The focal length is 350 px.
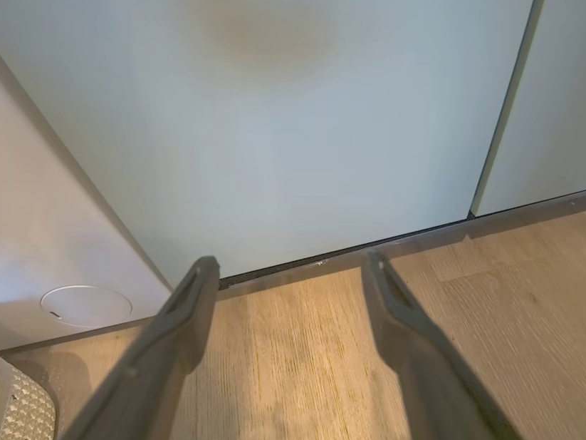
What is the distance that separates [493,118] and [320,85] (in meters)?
0.192

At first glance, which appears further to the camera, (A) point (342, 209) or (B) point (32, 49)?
(A) point (342, 209)

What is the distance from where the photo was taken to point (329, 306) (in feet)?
1.673

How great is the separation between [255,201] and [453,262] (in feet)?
1.112

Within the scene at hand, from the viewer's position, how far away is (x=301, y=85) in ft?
0.944

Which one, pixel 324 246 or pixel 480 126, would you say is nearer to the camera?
pixel 480 126

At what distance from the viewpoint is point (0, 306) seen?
42.3cm

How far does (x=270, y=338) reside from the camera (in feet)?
1.609

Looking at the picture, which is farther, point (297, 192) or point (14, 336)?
point (14, 336)

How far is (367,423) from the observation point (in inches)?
15.92

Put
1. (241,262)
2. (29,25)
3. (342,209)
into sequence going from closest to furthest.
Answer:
(29,25) → (342,209) → (241,262)

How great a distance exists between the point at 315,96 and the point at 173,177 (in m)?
0.152

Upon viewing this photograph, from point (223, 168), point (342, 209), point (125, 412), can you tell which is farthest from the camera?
point (342, 209)

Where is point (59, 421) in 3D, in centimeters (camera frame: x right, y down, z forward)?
(-32.0, 27.5, 45.8)

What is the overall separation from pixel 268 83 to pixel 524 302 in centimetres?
45.1

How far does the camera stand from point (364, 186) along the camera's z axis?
38.9 cm

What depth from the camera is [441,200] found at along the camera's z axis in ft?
1.415

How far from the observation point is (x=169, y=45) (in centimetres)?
24.6

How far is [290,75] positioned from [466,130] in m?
0.198

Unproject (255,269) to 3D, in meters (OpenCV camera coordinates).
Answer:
(-0.050, 0.067, 0.464)

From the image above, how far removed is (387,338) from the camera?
0.281ft

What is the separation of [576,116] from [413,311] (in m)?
0.422

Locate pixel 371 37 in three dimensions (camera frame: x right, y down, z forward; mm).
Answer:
(61, -143, 269)
